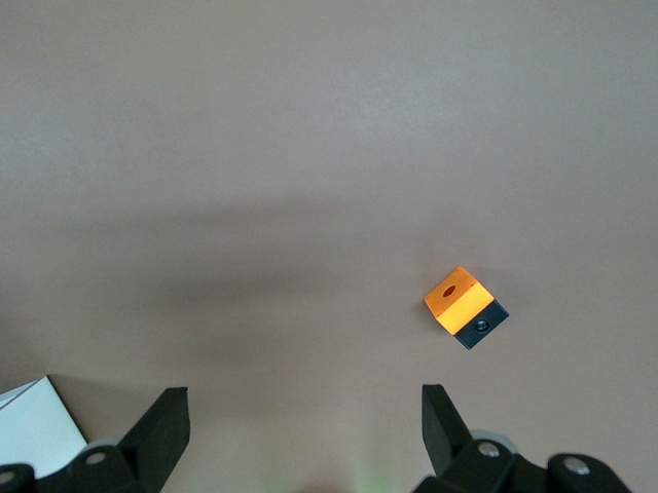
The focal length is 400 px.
**right of the claw: the block at (460,303)? (Y/N)**
Y.

**What's the camera depth reading for the block at (460,303)? (Unit: centimetres)**
50.8

